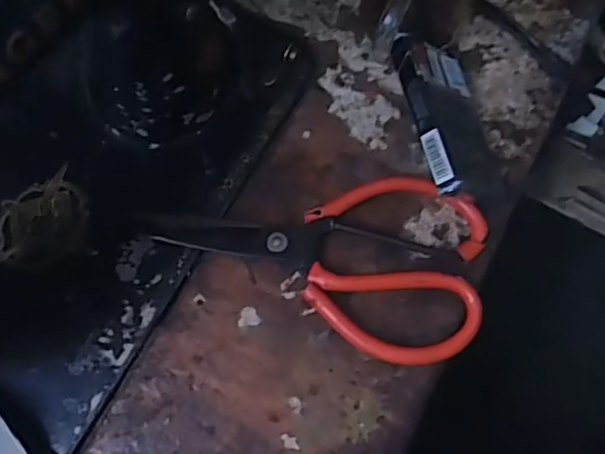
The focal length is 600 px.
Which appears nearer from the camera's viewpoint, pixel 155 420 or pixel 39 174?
pixel 155 420

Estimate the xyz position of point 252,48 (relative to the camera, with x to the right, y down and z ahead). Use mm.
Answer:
(-34, -120, 396)

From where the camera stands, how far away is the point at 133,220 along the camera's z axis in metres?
0.358

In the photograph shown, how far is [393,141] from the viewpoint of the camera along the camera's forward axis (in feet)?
1.229

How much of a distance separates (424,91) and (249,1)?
149 millimetres

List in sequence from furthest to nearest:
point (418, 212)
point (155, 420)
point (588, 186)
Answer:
point (588, 186)
point (418, 212)
point (155, 420)

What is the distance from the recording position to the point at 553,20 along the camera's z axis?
1.315 ft

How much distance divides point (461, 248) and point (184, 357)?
0.553ft

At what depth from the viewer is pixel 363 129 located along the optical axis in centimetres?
37.8

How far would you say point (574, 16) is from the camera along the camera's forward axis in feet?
1.317

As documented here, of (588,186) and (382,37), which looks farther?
(588,186)

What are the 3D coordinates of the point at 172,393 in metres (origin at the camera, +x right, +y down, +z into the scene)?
(-0.071, 0.090, 0.330)

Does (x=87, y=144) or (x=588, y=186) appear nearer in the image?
(x=87, y=144)

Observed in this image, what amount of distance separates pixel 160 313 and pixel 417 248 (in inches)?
6.01

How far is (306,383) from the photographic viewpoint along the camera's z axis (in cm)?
33.0

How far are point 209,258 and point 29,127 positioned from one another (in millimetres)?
144

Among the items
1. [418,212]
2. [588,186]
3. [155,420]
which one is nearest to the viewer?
[155,420]

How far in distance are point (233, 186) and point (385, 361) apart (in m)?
0.137

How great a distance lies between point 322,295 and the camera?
1.105 ft

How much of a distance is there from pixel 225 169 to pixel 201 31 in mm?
89

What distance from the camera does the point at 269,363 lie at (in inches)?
13.19

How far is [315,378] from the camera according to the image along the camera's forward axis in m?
0.331

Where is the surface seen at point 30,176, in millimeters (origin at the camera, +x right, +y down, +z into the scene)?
(-166, -31, 365)
